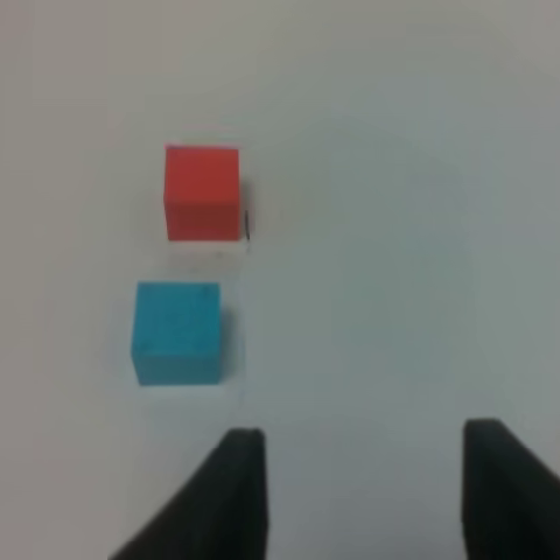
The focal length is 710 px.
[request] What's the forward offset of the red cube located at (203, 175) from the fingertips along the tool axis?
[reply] 11.2 in.
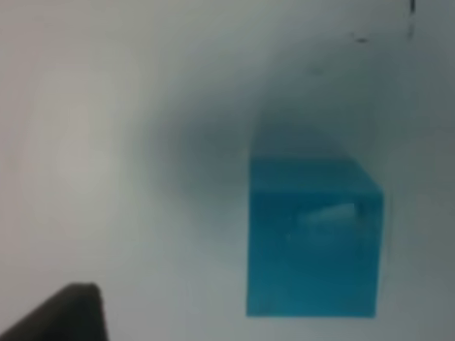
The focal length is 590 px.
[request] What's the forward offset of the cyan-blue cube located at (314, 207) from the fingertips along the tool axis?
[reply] 2.1 in.
